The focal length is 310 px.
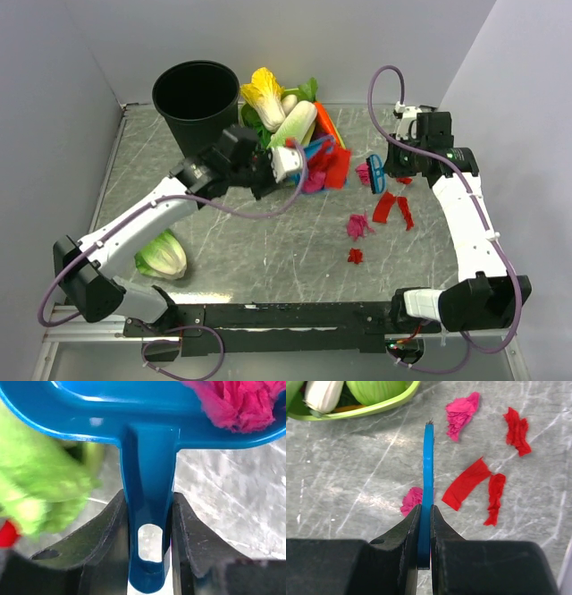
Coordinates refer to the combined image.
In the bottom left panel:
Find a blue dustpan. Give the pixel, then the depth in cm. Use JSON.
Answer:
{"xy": [112, 388], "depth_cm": 12.5}

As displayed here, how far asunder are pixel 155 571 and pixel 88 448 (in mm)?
212

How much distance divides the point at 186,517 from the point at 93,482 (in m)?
0.196

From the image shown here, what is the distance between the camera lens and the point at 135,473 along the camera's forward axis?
120mm

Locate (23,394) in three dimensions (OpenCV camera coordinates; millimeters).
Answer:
(-45, -35, 118)

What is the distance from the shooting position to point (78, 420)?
12.2 centimetres

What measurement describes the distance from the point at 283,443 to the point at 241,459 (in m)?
0.051

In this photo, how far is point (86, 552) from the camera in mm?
82

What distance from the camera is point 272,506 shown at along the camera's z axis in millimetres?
354

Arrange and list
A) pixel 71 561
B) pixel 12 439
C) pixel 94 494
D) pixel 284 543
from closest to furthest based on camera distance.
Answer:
pixel 71 561 < pixel 12 439 < pixel 284 543 < pixel 94 494

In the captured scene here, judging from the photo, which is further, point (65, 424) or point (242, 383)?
point (65, 424)

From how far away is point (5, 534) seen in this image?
31.3 cm

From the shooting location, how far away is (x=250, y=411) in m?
0.098

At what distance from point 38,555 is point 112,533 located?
2.5cm

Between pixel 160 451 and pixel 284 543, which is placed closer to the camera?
pixel 160 451

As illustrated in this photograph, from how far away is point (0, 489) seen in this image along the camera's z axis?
11.11 inches

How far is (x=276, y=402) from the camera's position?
10.1 cm

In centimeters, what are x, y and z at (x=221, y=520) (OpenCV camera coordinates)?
(9.4, 3.8, 37.2)
